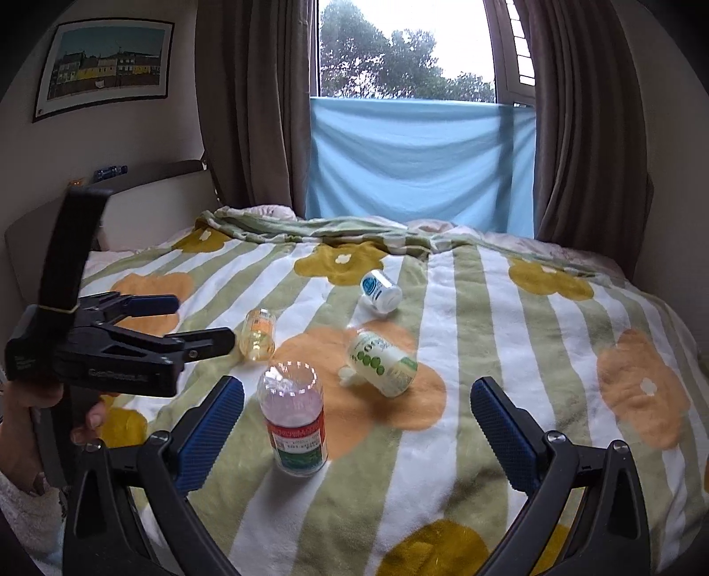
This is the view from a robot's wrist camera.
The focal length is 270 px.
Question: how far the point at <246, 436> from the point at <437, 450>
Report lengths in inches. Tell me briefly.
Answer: My estimate is 9.3 inches.

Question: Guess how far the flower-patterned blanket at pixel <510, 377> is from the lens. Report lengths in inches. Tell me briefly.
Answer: It's roughly 14.3 inches from the lens.

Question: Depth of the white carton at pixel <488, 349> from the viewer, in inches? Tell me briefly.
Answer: I'd need a view that shows the white carton, and this one doesn't.

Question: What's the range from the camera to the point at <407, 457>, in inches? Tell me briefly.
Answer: Maybe 10.6 inches.

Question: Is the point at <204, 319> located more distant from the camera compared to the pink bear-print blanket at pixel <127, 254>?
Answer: The camera can't see the pink bear-print blanket from here.

